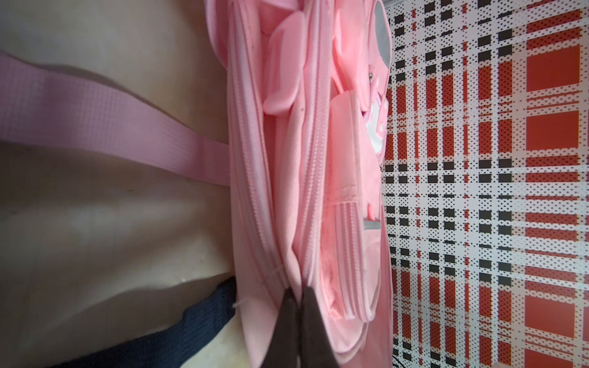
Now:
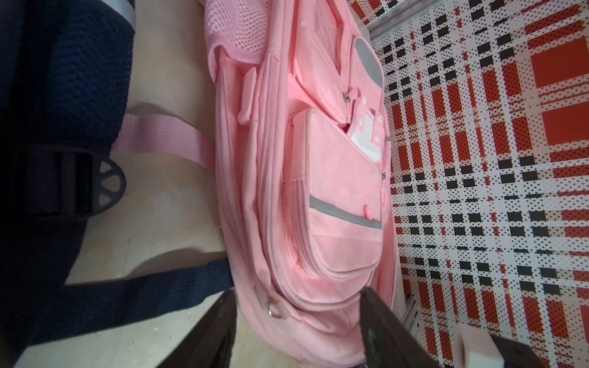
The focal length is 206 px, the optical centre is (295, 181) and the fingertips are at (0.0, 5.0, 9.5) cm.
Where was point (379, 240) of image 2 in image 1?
[378, 240]
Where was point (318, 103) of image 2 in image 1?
[349, 84]
